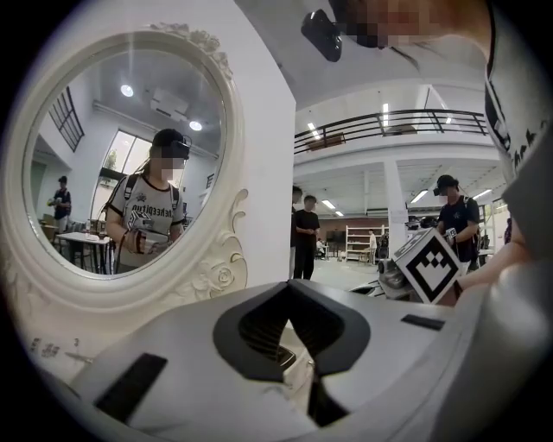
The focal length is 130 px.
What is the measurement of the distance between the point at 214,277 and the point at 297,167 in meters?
2.112

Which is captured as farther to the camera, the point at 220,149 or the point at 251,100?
the point at 251,100

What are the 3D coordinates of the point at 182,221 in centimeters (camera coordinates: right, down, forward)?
(-20.0, 0.3, 22.7)

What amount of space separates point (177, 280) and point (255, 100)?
0.587 meters

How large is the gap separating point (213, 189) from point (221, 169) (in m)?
0.054

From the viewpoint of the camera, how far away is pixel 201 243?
236 mm

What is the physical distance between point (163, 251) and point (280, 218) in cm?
41.5

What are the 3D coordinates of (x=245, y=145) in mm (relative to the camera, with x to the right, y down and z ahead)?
(-110, -230, 361)

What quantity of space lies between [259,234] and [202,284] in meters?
0.233

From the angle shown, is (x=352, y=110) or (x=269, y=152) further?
(x=352, y=110)

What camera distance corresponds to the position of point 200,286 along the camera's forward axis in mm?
234

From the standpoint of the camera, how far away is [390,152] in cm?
132.0

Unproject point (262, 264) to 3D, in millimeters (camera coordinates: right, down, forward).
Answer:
(-67, 156, 437)

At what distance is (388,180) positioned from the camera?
1.425 metres

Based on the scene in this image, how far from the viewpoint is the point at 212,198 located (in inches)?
10.39

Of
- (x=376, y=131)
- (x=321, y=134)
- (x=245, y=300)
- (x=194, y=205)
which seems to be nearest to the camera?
(x=245, y=300)

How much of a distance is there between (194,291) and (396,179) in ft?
7.112

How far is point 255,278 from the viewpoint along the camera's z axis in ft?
1.330

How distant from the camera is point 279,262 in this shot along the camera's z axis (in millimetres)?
530

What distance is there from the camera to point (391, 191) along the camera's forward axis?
1.416 m

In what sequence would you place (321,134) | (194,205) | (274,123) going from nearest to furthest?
(194,205)
(274,123)
(321,134)

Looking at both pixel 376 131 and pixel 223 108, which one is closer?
pixel 223 108

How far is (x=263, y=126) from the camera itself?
0.426 metres
